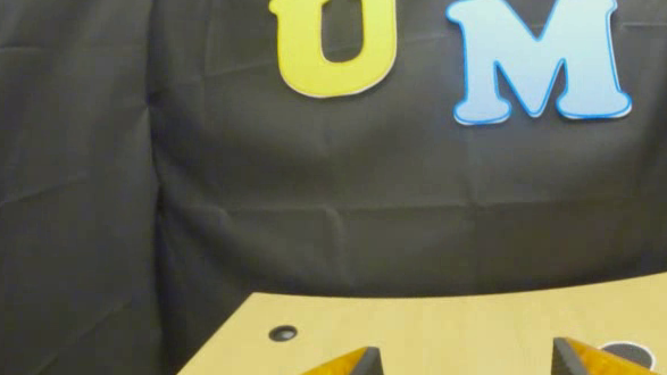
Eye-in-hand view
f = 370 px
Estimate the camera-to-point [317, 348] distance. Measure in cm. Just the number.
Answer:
58.6
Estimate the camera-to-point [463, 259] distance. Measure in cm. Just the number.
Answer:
79.1
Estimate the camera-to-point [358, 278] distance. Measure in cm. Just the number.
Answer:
87.0
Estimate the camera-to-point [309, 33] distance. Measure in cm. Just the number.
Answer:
84.0
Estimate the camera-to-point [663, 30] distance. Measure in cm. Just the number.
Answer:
51.7
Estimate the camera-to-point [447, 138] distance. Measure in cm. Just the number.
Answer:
77.3
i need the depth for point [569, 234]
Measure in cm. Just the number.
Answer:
70.5
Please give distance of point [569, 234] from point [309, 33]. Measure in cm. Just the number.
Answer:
84.6
